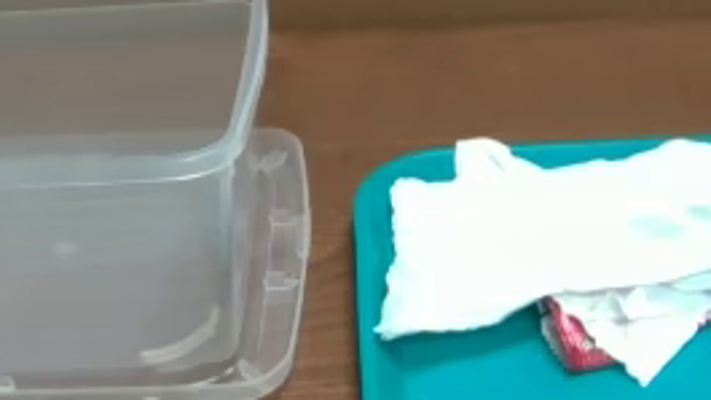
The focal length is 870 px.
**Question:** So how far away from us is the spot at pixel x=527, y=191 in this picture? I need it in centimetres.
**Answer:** The camera is 38.5 centimetres from the spot at pixel x=527, y=191.

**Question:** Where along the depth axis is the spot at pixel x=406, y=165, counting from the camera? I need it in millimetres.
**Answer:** Roughly 426 millimetres from the viewpoint.

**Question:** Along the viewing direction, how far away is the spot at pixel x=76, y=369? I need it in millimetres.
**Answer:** 326 millimetres, roughly.

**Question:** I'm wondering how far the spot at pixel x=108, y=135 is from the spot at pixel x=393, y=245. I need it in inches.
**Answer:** 7.0 inches or so.

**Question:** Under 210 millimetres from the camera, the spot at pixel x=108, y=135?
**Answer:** no

